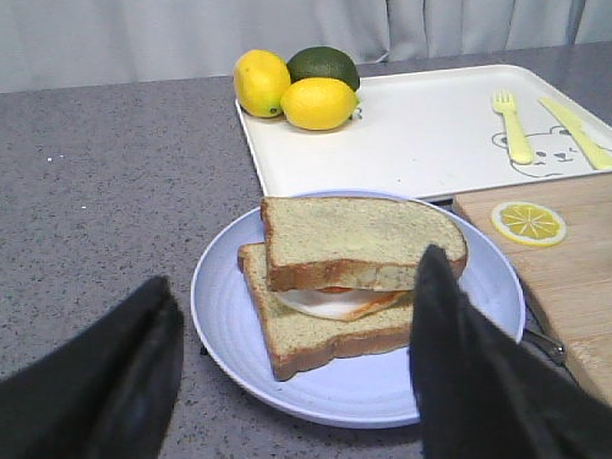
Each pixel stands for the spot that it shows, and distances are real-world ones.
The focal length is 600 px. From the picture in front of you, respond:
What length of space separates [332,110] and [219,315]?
0.972 feet

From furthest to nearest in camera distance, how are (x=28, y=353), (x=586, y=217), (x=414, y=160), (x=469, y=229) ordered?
(x=414, y=160) > (x=586, y=217) > (x=469, y=229) > (x=28, y=353)

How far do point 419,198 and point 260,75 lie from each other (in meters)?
0.226

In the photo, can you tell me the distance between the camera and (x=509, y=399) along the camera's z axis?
81 mm

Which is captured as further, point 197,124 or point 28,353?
point 197,124

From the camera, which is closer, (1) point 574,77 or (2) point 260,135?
(2) point 260,135

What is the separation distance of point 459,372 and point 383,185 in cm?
48.7

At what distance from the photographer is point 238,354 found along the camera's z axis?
15.63 inches

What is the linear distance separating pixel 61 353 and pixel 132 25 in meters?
0.706

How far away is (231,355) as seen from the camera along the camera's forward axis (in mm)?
394

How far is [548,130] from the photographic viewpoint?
0.657 m

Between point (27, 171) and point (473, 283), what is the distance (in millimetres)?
431

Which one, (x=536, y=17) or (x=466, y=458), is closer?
(x=466, y=458)

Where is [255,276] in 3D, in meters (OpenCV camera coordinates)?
(-0.036, 0.033, 0.434)

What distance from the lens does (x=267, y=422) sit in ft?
1.201

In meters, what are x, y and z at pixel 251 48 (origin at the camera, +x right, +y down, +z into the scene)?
(-0.071, -0.237, 0.773)

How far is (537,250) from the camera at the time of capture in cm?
47.4

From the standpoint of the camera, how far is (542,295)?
43.5 centimetres

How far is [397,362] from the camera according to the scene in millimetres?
397

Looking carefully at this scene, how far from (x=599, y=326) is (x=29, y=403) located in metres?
0.411

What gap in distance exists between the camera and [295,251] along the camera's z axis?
1.280 feet

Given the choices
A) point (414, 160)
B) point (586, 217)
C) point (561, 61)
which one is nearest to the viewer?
point (586, 217)

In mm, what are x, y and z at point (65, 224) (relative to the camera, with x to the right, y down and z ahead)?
(-207, -5, 522)
